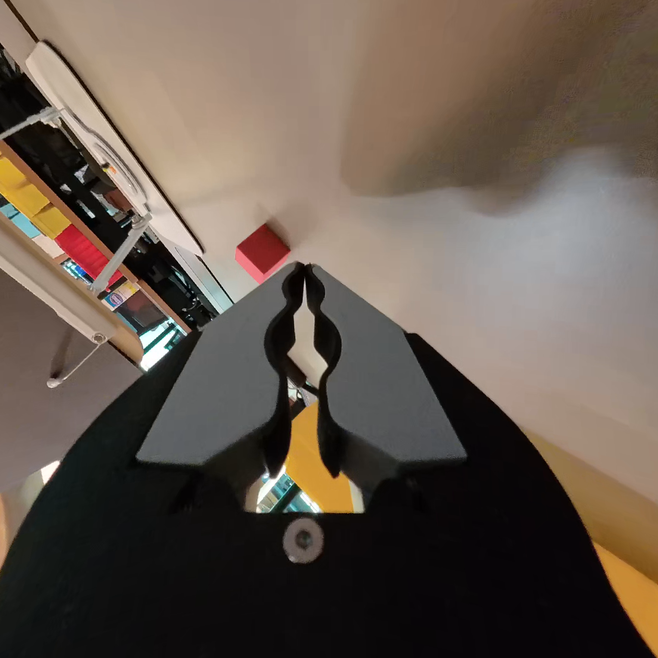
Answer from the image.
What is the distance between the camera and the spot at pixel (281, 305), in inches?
4.1 inches
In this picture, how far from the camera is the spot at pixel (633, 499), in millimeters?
169 millimeters
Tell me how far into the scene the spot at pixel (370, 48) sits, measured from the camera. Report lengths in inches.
3.5 inches
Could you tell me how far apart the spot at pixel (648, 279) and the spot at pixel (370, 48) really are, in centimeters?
9.3 centimeters
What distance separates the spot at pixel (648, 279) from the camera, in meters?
0.090 meters
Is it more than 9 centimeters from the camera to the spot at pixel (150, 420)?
no
